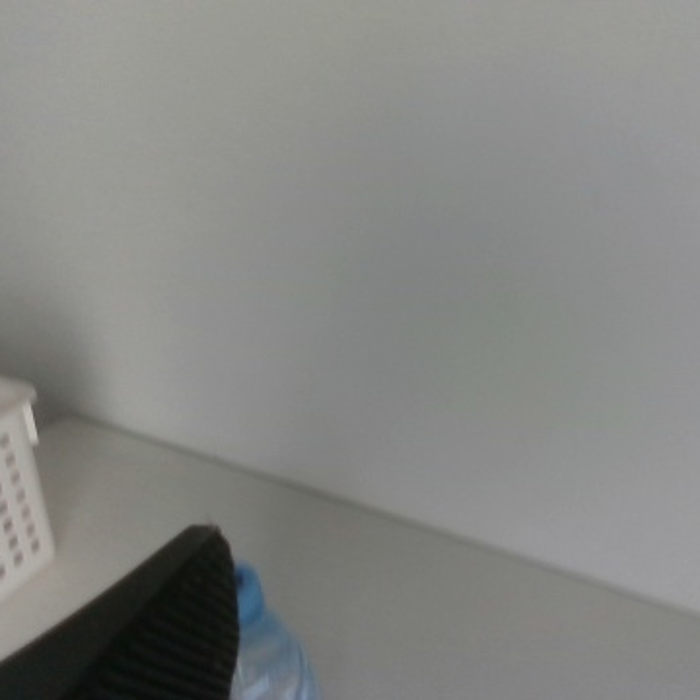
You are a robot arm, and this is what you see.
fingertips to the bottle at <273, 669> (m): 0.307
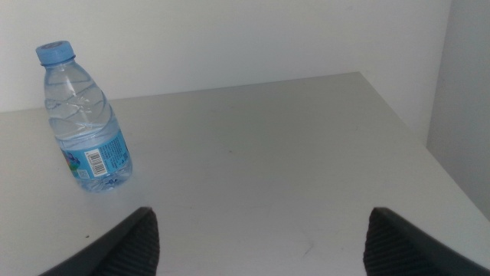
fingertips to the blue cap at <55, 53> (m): 0.303
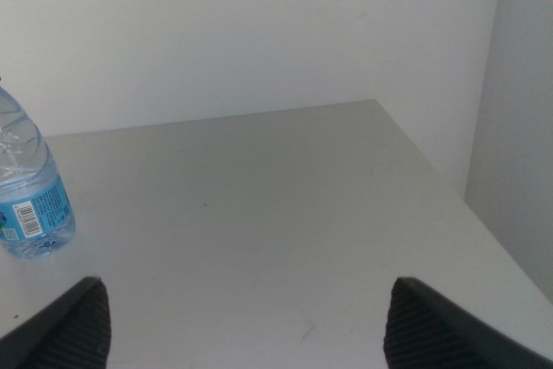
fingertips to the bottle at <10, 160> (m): 0.299
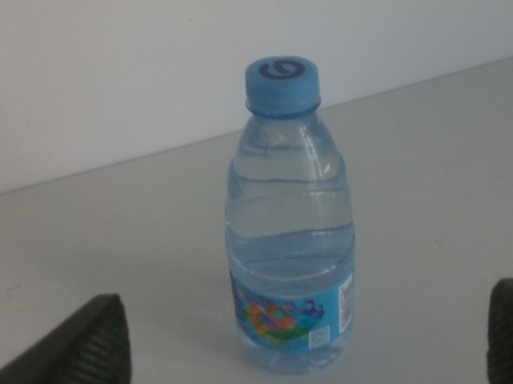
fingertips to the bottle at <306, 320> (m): 0.172
